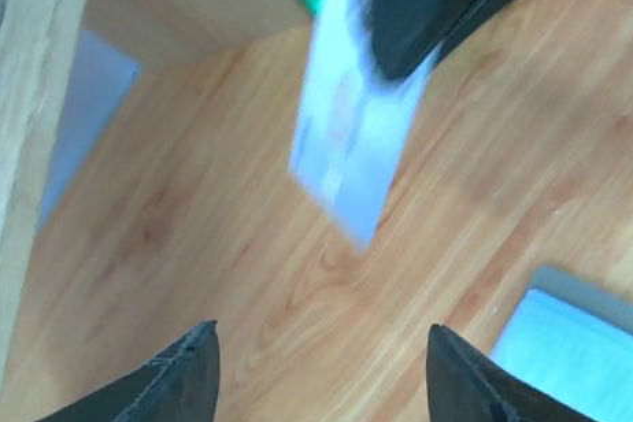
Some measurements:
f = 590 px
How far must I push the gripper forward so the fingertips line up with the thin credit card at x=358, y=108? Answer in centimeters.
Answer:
~7.5 centimeters
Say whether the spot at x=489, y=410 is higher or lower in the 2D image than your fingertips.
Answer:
lower
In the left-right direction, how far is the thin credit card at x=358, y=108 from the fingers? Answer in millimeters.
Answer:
11 millimeters to the right
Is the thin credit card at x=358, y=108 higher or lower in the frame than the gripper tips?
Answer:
higher
